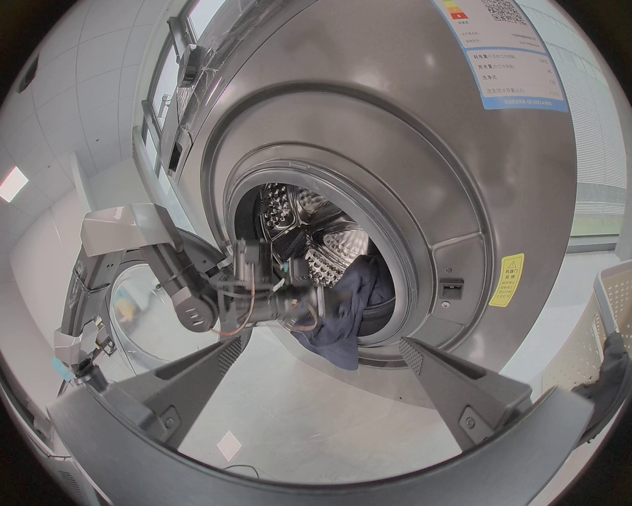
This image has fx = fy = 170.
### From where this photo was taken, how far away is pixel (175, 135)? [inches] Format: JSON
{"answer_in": 7.7}

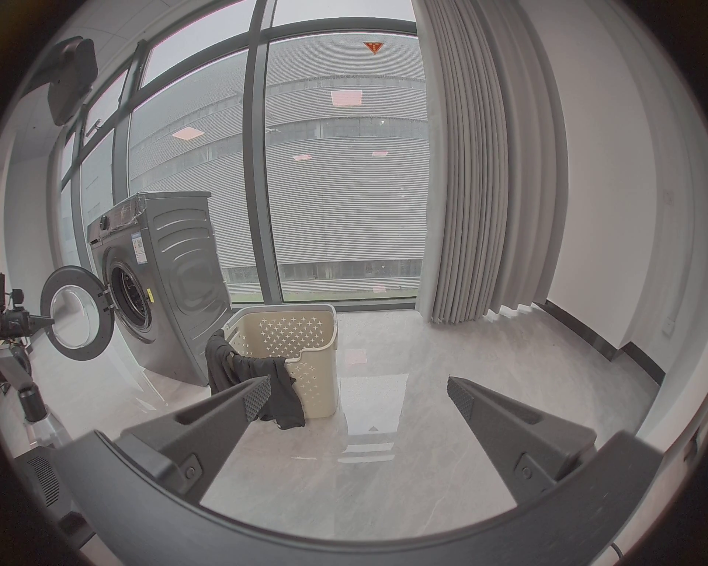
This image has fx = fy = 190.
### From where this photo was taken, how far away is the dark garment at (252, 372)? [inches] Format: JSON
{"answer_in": 18.1}

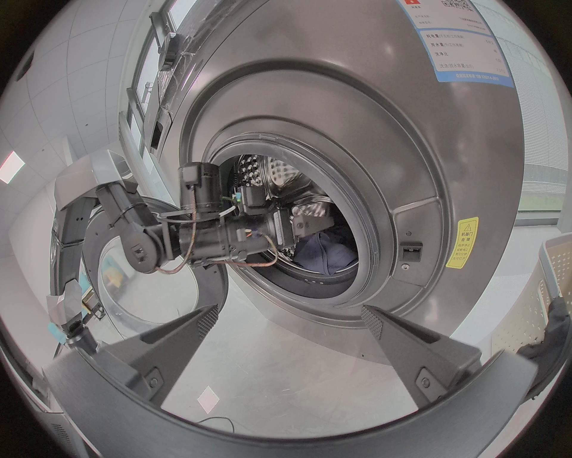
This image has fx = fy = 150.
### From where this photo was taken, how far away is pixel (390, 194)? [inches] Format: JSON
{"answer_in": 4.4}

